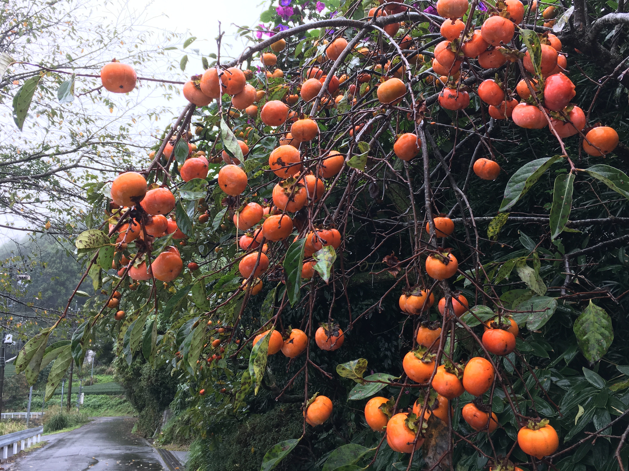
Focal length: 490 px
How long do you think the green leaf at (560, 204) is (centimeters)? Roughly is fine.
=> around 11 cm
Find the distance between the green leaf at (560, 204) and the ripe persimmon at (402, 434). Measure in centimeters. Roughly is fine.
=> It's about 48 cm.
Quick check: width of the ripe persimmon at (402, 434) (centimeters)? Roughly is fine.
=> Roughly 7 cm.
